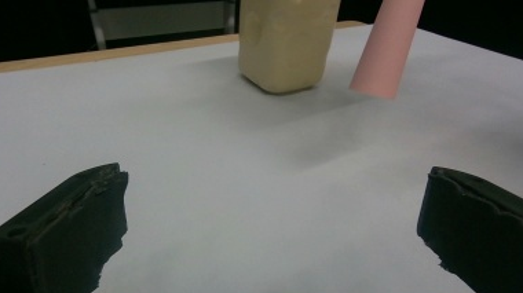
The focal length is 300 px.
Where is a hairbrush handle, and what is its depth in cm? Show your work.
Pixel: (386, 47)
Edges: (368, 39), (409, 51)
Size in the image = sqrt((409 - 368)^2 + (51 - 39)^2) = 43 px
Physical size ≈ 2.6 cm
Distance = focal length * physical size / size in the image = 300 * 2.6 / 43 = 18.1 cm
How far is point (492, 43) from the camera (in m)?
0.665
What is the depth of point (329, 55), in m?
0.446
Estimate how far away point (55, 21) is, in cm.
133.2
